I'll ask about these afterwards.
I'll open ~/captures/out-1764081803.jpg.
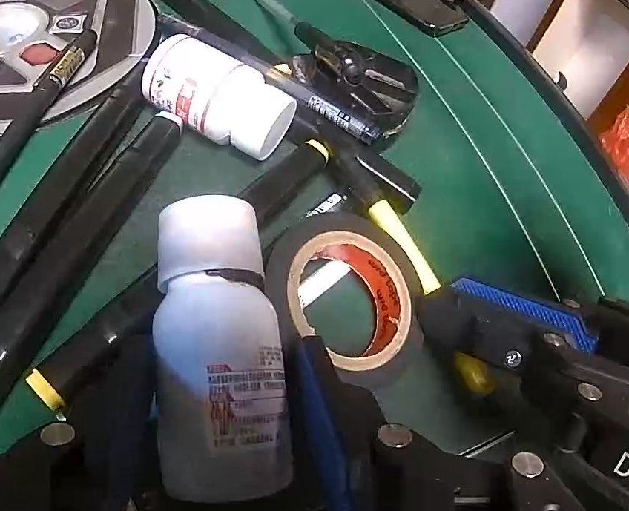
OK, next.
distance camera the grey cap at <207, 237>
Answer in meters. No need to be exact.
Approximately 0.12 m.
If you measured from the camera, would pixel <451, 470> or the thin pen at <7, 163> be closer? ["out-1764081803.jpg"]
The closer one is pixel <451, 470>.
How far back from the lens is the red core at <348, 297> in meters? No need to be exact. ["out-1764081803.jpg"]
Its depth is about 0.17 m.
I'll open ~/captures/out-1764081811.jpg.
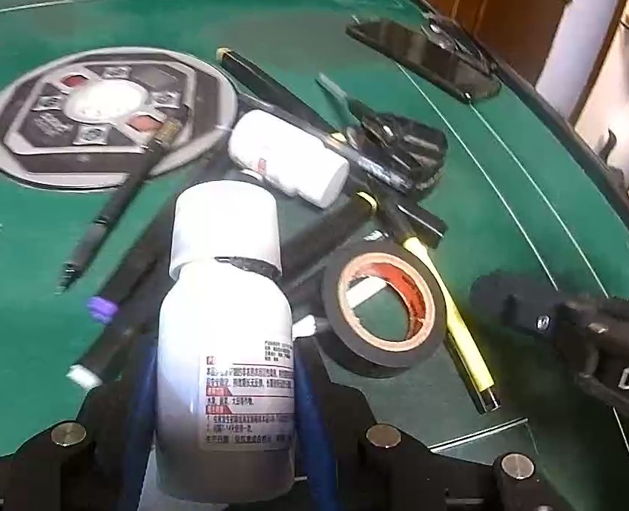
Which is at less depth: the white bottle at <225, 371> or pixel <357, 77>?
Closer: the white bottle at <225, 371>
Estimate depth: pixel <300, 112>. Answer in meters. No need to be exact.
It's about 0.30 m away.
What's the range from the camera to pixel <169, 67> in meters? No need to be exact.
It's 0.34 m away.
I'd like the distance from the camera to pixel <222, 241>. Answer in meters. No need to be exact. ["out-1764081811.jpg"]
0.11 m, roughly.
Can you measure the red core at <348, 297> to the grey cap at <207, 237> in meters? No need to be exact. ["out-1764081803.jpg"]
Roughly 0.07 m in a straight line.
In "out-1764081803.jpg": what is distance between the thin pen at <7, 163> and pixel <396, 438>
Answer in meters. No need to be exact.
roughly 0.17 m
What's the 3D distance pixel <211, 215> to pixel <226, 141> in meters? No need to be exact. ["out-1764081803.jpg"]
0.08 m or so.
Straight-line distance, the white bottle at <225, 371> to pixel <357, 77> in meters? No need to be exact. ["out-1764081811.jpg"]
About 0.34 m, straight-line.
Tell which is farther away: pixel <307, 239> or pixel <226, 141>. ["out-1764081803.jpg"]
It would be pixel <226, 141>.
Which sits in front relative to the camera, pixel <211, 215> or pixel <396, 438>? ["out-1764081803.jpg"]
Pixel <396, 438>, by the look of it.
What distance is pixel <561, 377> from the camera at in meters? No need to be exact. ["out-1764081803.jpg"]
Approximately 0.10 m.
